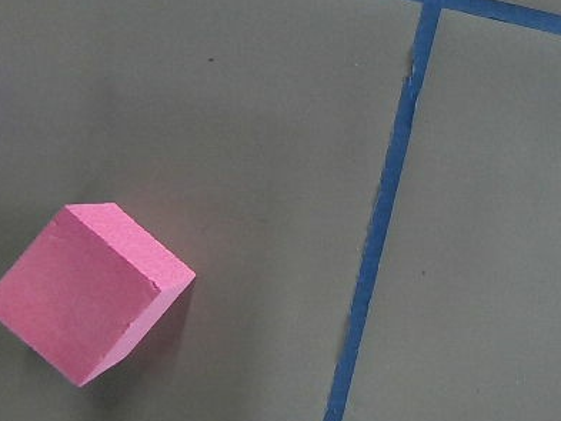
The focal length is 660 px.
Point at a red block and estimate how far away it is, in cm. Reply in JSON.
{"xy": [89, 293], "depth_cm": 30.2}
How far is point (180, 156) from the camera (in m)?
0.358
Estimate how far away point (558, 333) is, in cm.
36.1
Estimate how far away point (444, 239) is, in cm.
35.9
